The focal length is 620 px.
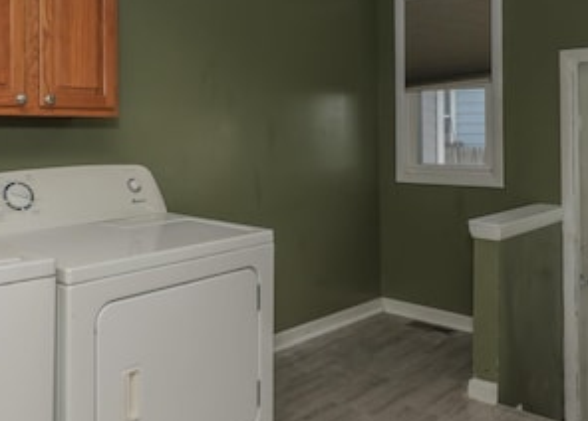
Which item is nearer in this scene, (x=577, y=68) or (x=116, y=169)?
(x=116, y=169)

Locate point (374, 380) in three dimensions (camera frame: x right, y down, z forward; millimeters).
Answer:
(384, 858, 3393)

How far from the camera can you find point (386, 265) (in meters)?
4.49

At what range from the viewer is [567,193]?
378 centimetres

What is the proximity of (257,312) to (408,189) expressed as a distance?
8.19 ft

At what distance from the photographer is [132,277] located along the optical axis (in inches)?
65.4

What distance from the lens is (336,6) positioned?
3956mm

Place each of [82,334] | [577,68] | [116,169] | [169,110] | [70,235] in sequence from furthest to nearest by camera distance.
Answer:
[577,68] > [169,110] > [116,169] > [70,235] > [82,334]

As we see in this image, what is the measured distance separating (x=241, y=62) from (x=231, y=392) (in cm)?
189

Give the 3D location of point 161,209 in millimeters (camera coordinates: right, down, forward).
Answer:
(-538, -6, 2463)

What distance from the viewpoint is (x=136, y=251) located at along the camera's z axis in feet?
5.68

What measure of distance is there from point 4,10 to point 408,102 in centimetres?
292

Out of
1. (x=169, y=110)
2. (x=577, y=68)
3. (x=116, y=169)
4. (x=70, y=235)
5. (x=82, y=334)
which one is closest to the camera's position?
(x=82, y=334)

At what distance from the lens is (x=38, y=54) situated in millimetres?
2048

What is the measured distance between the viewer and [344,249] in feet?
13.7

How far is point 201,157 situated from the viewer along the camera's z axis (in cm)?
313

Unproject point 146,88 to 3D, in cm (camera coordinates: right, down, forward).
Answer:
(-70, -57, 283)

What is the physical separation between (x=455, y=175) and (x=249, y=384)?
2506 millimetres

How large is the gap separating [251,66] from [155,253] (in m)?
1.89

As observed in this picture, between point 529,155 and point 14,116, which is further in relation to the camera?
point 529,155

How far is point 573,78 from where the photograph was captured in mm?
3728

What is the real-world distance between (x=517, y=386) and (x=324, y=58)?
2.09 meters

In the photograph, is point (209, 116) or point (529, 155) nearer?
point (209, 116)
